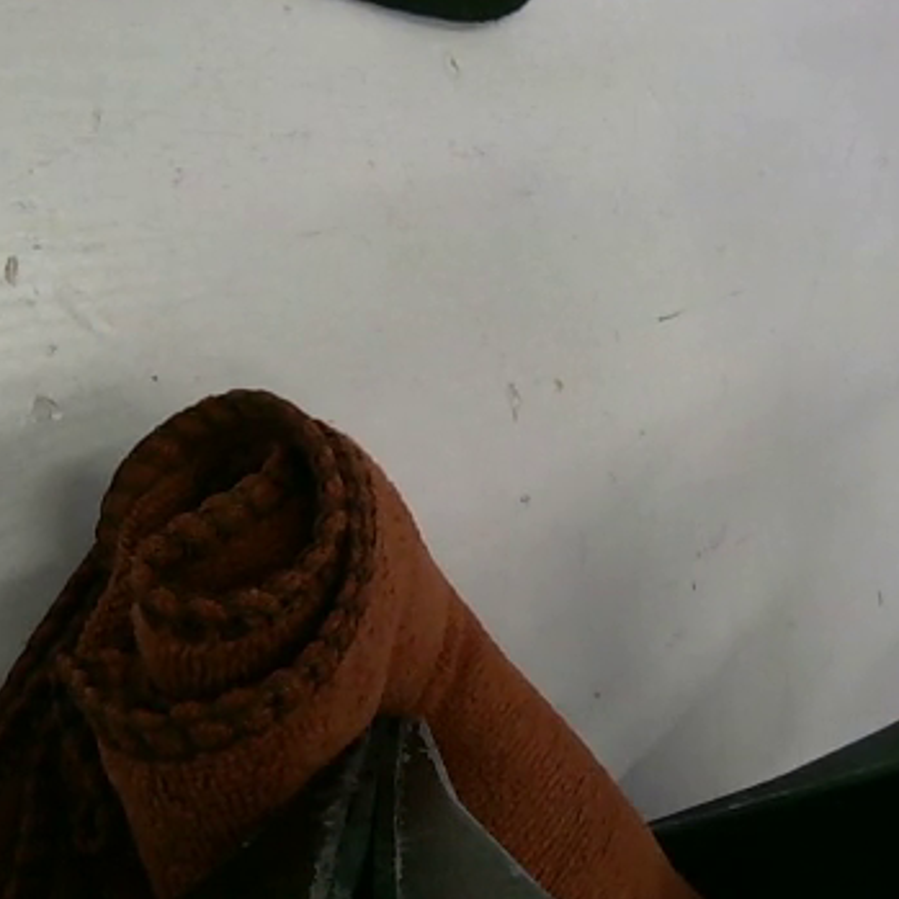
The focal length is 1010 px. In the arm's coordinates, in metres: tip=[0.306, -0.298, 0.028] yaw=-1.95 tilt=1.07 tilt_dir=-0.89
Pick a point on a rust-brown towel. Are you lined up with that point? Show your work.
Rust-brown towel: at (258, 604)
Spot straight below the gripper: (292, 717)
Offset right in the picture ≈ -0.032 m
Offset up in the picture ≈ 0.020 m
Picture right, in the arm's axes = (cos(yaw), sin(yaw)) = (cos(-1.95), sin(-1.95)) = (-0.370, -0.929)
Picture up, in the arm's axes = (-sin(yaw), cos(yaw)) = (0.929, -0.370)
Move = offset right × picture right + offset up × picture up = -0.032 × (-0.370, -0.929) + 0.020 × (0.929, -0.370) = (0.030, 0.022) m
New position = tip + move = (0.306, -0.298) + (0.030, 0.022) = (0.336, -0.276) m
Length of the move = √(0.030² + 0.022²) = 0.037 m
Lined up (within 0.02 m)? 0.037 ≥ 0.02, so no
